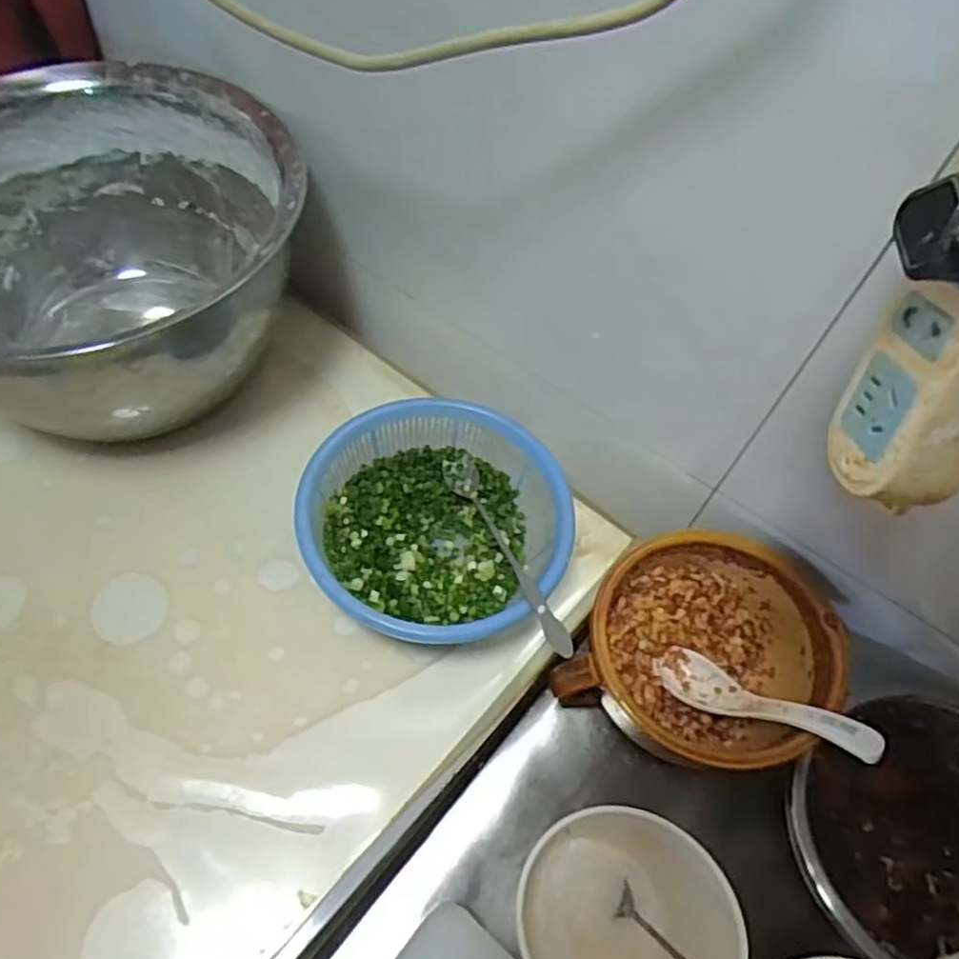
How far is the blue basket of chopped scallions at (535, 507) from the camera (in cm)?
50.0
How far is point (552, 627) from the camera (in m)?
0.47
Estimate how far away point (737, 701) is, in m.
0.43
